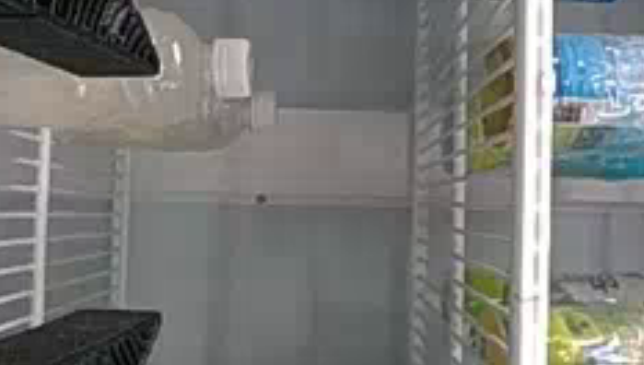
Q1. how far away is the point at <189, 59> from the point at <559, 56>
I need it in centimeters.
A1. about 18.3cm

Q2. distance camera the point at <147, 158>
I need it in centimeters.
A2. about 58.8cm

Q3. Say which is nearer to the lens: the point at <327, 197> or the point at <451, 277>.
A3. the point at <451, 277>

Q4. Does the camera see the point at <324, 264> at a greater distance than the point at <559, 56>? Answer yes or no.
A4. yes

